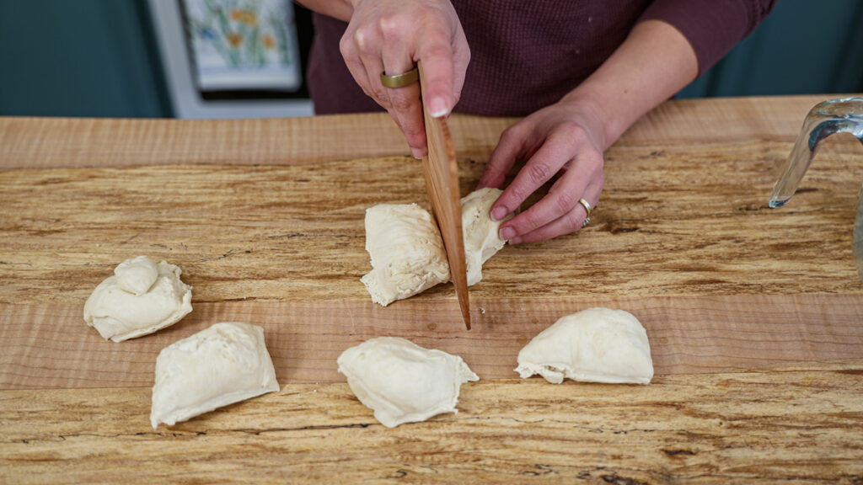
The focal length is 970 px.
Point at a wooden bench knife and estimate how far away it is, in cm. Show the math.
Location: (446, 199)
Edges: (420, 62), (469, 329)
Size in the image = sqrt((469 - 420)^2 + (329 - 62)^2) = 271 px
True size: about 16.6 cm
Distance = focal length * true size / size in the image = 970 * 16.6 / 271 = 59.4 cm
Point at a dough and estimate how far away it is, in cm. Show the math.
Location: (404, 380)
Edges: (338, 368), (478, 380)
Size in the image = sqrt((478 - 338)^2 + (380 - 368)^2) = 141 px
True size: about 8.7 cm
Distance = focal length * true size / size in the image = 970 * 8.7 / 141 = 59.9 cm
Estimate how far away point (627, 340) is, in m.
0.62
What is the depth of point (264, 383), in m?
0.61
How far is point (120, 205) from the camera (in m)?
0.74
